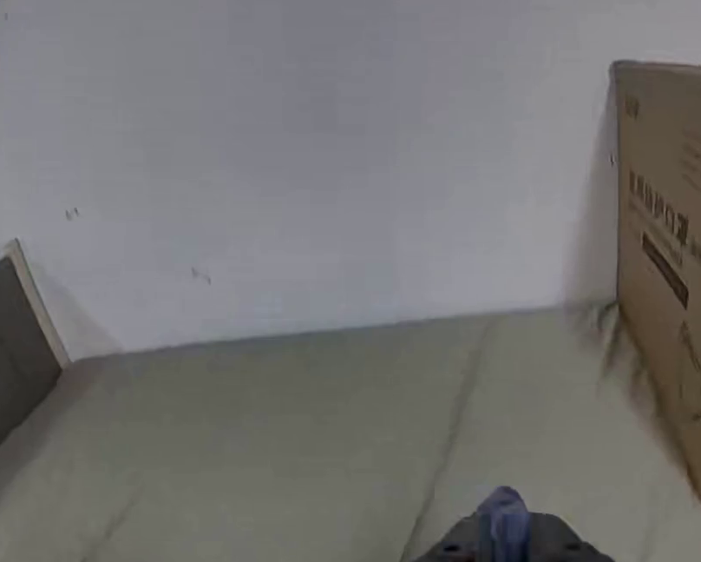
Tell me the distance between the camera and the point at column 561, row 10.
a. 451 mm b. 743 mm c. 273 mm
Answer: b. 743 mm
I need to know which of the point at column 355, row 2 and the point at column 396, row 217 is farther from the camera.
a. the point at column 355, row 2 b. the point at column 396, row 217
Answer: b. the point at column 396, row 217
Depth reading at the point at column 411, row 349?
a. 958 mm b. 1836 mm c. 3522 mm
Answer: a. 958 mm
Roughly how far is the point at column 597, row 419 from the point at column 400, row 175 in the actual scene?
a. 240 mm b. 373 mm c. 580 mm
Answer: c. 580 mm
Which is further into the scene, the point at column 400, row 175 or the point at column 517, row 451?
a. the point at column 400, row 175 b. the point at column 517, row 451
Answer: a. the point at column 400, row 175
